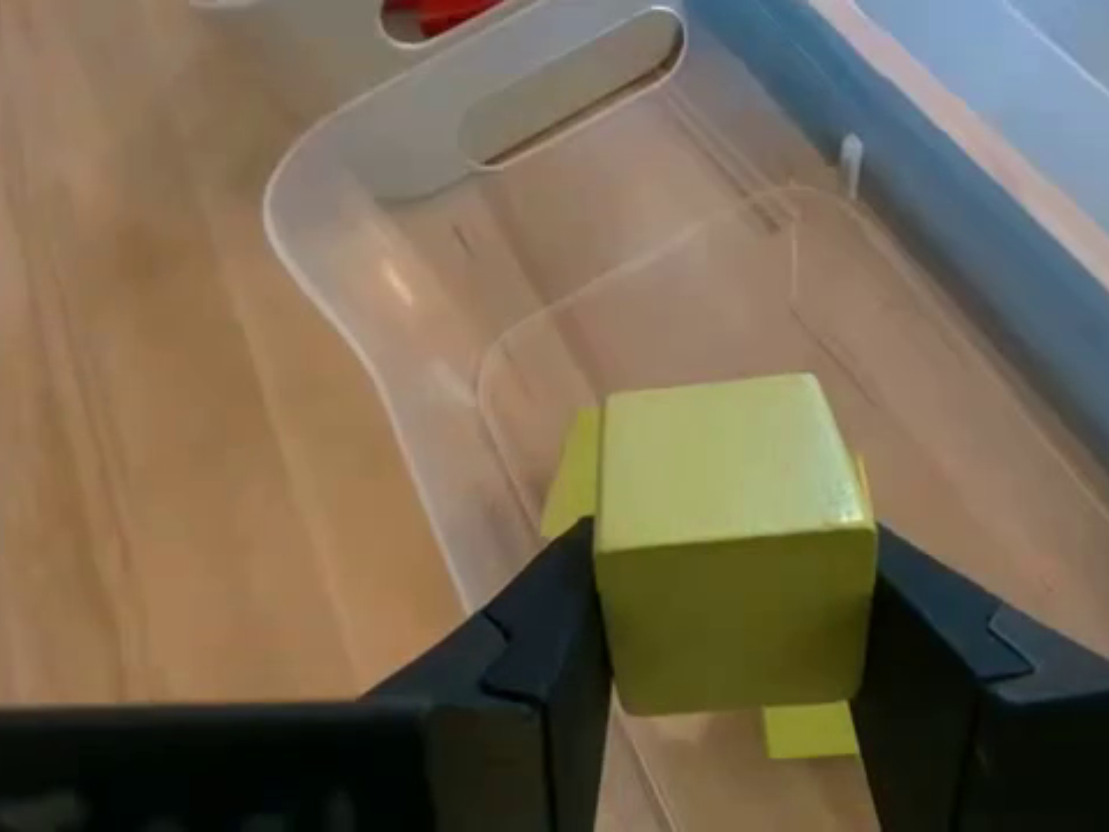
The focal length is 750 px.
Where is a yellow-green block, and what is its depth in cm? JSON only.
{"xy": [733, 562], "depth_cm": 8.2}
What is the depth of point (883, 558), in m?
0.088
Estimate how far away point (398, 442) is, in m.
0.214
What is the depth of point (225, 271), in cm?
25.3
